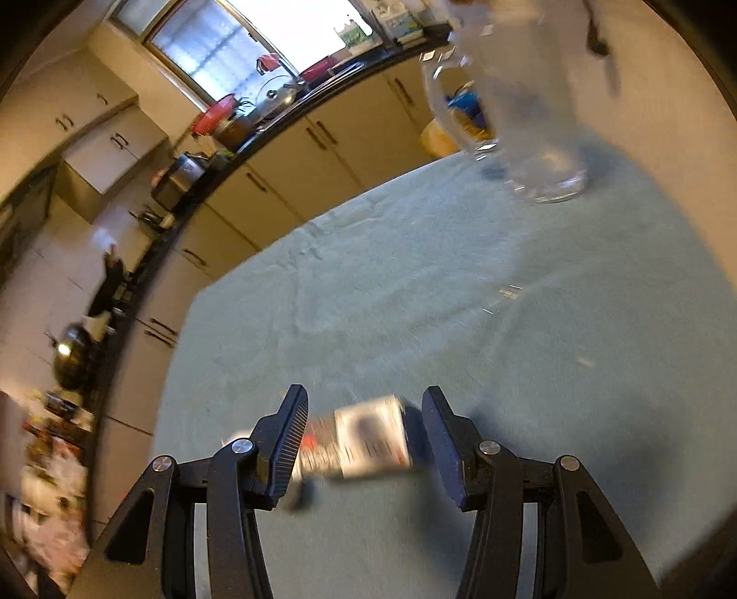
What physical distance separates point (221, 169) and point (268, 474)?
150.2cm

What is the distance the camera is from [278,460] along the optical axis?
7.2 centimetres

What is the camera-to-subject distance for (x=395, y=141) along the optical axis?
103.4cm

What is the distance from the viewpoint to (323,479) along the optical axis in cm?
17.6

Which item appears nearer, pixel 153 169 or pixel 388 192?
pixel 388 192

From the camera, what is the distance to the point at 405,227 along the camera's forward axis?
262 mm

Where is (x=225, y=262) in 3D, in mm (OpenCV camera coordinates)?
(-710, -285, 1318)

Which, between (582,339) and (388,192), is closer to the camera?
(582,339)

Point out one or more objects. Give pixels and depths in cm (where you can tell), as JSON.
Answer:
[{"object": "box", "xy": [368, 437], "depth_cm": 14.0}, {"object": "clear glass pitcher", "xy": [529, 138]}]

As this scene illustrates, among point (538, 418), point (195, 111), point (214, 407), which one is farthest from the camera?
point (195, 111)

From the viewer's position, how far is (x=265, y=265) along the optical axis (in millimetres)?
383

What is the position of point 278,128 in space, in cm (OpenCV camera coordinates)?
(-36.7, -82.1, 98.2)

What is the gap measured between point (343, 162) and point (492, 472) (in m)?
1.301

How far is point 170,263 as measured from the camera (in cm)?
101.9

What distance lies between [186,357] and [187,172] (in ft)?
4.211

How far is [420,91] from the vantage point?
0.833m

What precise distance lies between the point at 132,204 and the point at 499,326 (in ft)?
6.856

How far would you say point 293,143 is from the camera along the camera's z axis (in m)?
1.041
